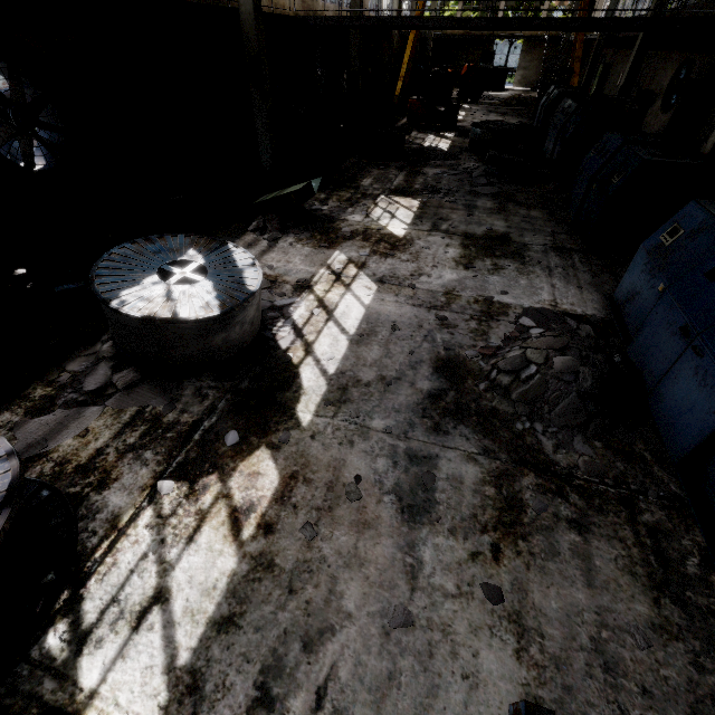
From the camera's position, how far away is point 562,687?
254cm

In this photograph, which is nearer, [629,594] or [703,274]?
[629,594]

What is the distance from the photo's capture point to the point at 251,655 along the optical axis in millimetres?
2645

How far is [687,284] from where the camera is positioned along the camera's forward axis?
442cm

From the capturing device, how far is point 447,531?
3.34m

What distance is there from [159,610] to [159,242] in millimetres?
4574

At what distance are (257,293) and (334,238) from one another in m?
3.95

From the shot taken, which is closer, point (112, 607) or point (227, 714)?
point (227, 714)

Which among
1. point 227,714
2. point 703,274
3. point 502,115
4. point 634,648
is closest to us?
point 227,714

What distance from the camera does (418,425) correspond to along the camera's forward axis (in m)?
4.26

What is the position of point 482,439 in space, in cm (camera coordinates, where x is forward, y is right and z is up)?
(412, 143, -95)

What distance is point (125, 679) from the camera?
8.31ft

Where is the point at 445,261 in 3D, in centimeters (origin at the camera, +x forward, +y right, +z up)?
(745, 183, 199)

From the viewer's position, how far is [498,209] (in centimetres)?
987

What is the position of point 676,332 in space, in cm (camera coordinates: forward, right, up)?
(432, 385, 30)

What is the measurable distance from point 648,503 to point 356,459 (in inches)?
116

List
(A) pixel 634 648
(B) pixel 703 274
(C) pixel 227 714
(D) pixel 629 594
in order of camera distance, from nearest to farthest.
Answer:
(C) pixel 227 714, (A) pixel 634 648, (D) pixel 629 594, (B) pixel 703 274

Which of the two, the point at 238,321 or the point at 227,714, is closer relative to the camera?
the point at 227,714

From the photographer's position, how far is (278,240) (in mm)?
8117

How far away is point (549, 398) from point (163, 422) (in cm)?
466

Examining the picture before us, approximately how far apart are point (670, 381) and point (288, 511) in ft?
15.1

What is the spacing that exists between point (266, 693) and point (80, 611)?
162 centimetres

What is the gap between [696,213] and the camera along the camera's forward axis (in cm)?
502
